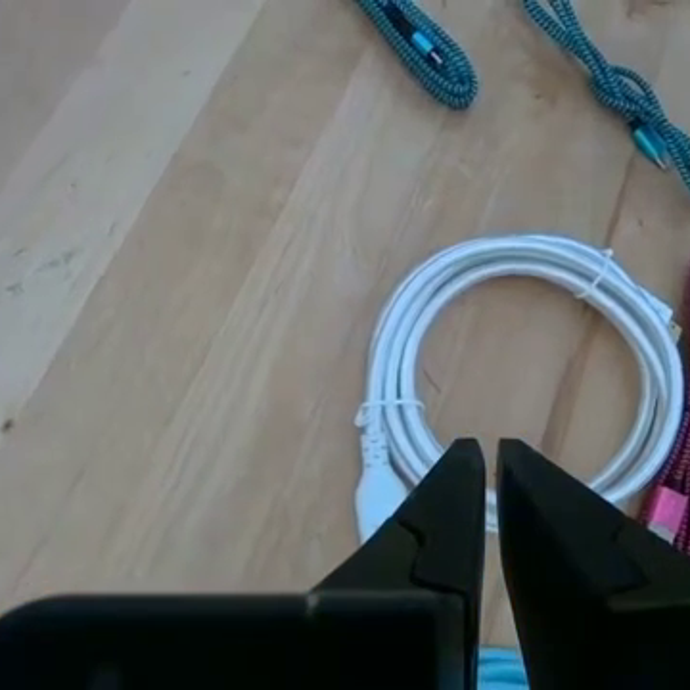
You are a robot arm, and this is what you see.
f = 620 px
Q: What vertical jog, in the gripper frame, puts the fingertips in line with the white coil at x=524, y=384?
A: Down: 5.0 cm
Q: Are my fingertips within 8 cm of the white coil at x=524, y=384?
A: No
